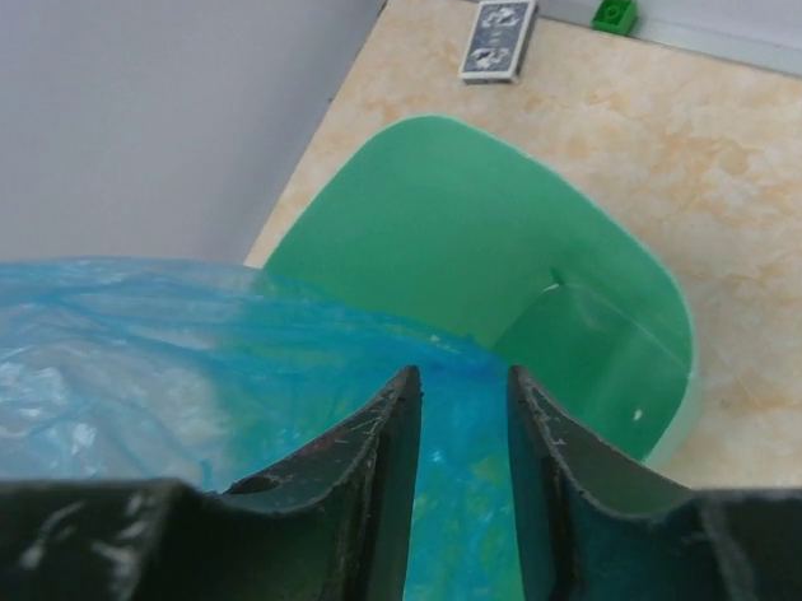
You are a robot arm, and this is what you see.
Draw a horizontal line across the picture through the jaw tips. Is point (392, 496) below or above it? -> below
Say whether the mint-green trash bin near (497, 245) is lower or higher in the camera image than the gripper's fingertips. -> higher
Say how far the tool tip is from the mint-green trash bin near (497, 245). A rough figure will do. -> 25 cm
